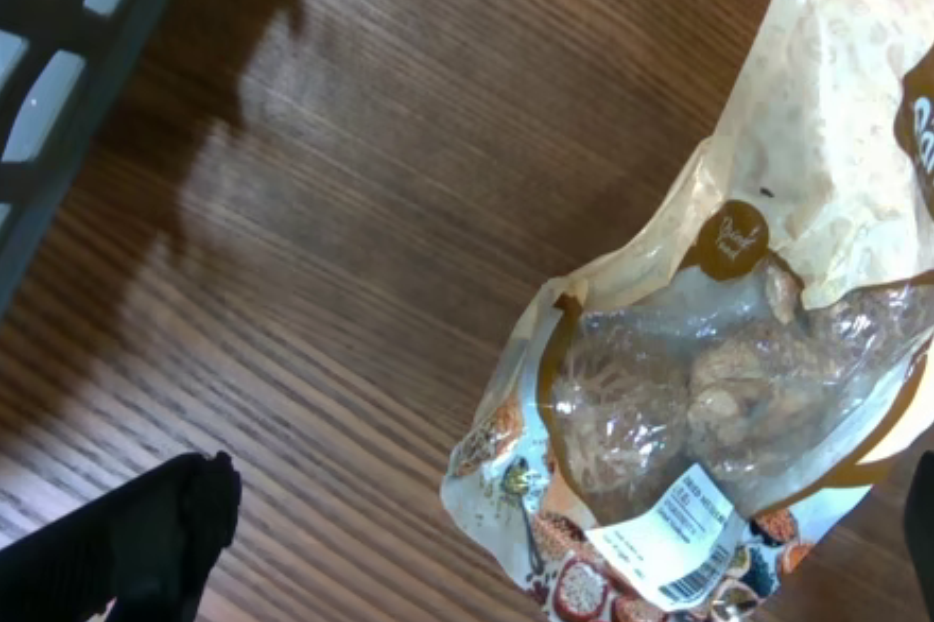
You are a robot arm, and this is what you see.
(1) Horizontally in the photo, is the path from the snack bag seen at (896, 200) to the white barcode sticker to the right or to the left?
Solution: Left
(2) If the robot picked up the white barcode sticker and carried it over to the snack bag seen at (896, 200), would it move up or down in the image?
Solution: Up
